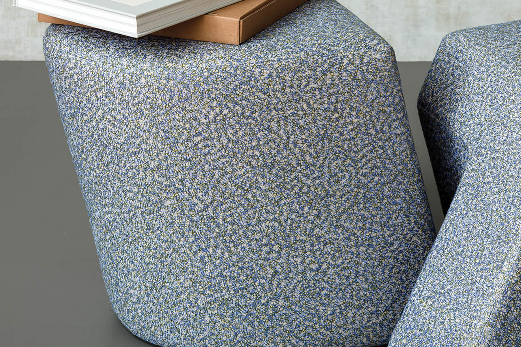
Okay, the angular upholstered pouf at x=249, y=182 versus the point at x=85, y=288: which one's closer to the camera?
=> The angular upholstered pouf at x=249, y=182.
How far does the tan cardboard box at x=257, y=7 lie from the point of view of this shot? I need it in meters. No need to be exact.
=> 1.5 meters.
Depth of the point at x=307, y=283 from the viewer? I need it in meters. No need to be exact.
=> 1.5 meters.
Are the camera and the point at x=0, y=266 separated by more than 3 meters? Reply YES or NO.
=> NO.
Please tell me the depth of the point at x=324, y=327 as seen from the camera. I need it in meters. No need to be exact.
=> 1.5 meters.
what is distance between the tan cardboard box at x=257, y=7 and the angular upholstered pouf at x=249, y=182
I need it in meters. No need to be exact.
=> 0.2 meters.
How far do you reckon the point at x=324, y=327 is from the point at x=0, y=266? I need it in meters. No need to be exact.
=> 0.5 meters.
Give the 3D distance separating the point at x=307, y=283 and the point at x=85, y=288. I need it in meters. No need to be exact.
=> 0.4 meters.
